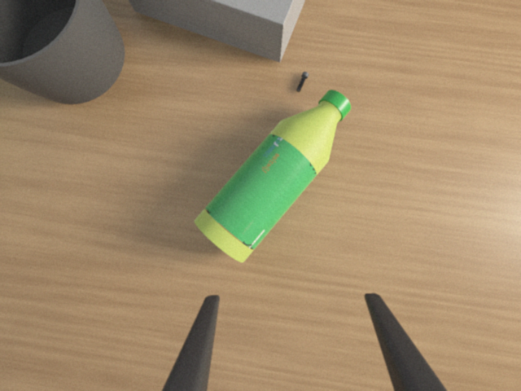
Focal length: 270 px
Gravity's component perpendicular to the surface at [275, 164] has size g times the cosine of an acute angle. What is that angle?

6°

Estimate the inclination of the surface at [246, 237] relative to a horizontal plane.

37°

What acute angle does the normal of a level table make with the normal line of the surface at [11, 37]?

83°

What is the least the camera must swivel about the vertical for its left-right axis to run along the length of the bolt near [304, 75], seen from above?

66°

